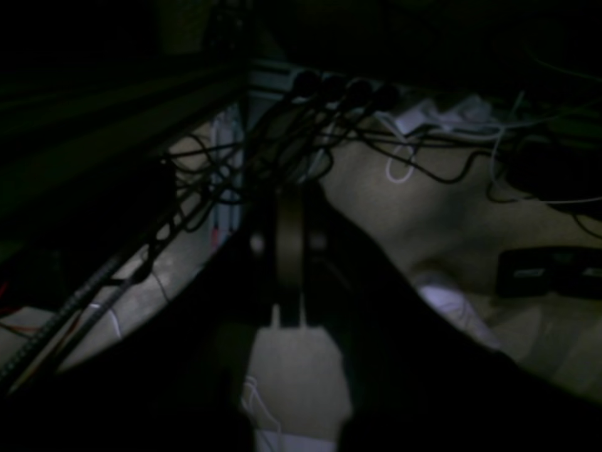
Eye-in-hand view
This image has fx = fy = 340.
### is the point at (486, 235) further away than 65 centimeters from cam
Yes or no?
no

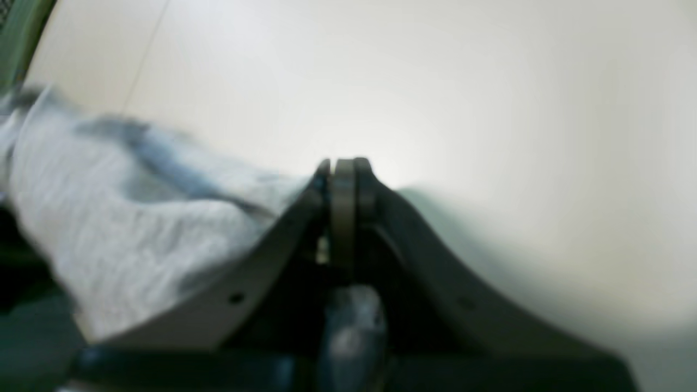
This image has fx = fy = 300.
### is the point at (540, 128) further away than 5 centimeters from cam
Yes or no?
yes

